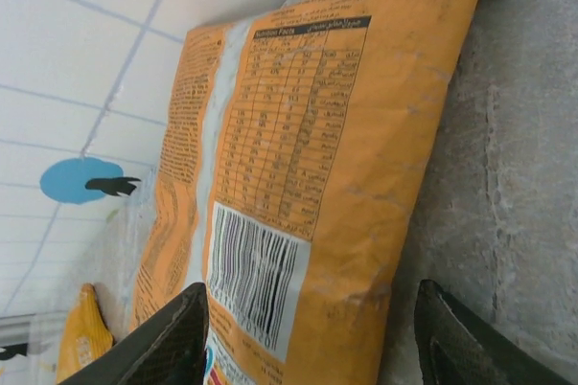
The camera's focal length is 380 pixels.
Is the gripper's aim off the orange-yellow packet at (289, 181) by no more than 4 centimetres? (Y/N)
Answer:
Y.
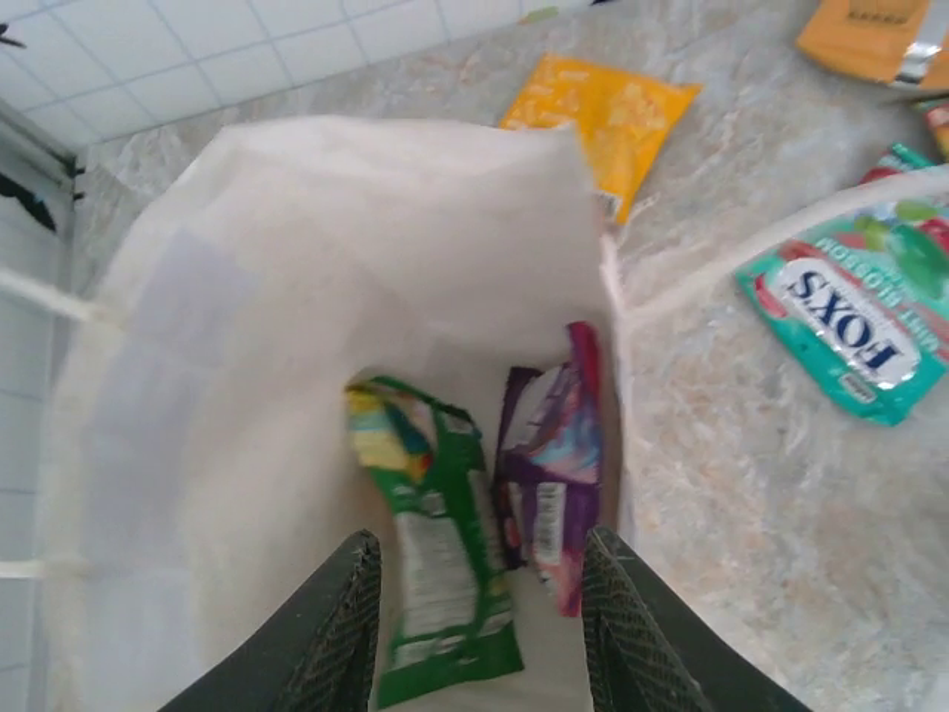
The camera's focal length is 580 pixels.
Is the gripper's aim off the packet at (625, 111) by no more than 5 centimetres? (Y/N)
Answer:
N.
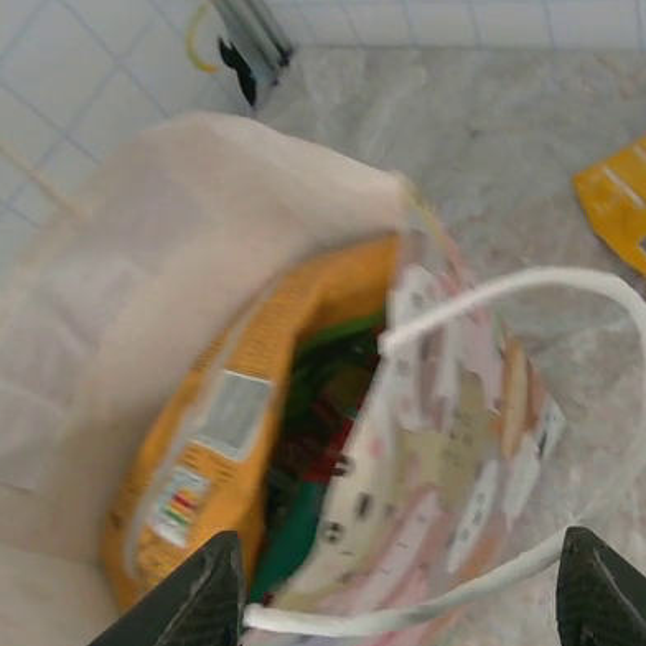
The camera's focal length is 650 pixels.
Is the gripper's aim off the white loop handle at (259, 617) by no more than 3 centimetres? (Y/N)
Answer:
N.
